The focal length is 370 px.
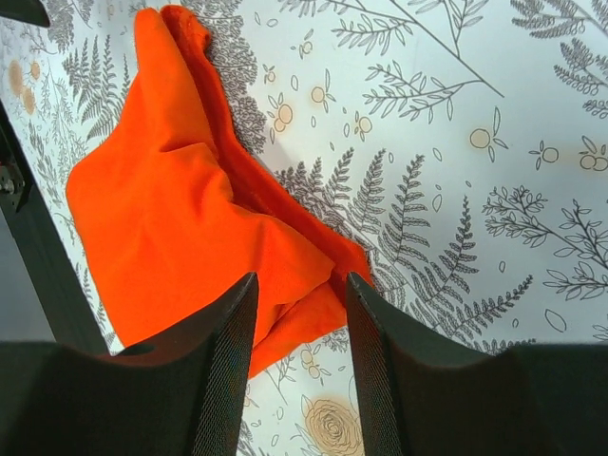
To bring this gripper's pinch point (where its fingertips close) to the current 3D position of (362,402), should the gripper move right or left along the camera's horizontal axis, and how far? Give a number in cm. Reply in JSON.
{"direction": "right", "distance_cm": 1.8}

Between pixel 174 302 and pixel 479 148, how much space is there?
0.201 m

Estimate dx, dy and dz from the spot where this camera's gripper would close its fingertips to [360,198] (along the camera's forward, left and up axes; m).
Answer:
(0.049, -0.031, 0.037)

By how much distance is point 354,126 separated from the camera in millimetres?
195

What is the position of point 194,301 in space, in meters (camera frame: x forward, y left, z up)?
(0.237, 0.070, -0.044)

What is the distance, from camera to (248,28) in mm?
225

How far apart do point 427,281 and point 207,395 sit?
137mm

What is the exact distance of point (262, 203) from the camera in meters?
0.231

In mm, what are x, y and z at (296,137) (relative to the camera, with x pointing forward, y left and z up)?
(216, 4, 55)

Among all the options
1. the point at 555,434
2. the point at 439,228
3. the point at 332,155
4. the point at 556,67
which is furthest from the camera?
the point at 332,155

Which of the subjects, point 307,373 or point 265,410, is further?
point 265,410

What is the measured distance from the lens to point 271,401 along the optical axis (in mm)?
262

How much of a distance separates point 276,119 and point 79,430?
0.204m

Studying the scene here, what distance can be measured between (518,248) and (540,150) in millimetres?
41

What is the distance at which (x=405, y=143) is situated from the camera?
181mm

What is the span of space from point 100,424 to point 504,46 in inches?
7.11

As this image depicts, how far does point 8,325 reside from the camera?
1.889 feet

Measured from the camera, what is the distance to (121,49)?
0.302 metres

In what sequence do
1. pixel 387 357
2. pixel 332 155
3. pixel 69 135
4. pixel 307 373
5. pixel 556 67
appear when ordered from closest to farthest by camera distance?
pixel 387 357, pixel 556 67, pixel 332 155, pixel 307 373, pixel 69 135

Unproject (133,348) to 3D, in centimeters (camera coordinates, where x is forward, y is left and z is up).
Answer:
(7.6, 3.5, -2.4)

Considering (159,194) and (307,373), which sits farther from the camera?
(307,373)

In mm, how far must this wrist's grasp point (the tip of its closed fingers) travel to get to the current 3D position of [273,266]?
51

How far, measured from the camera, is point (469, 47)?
15.8cm

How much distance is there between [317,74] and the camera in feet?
0.664

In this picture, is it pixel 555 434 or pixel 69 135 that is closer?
pixel 555 434

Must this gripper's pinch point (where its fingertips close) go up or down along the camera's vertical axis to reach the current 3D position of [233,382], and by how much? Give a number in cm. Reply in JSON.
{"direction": "down", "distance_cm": 2.0}

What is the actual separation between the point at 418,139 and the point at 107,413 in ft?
0.548
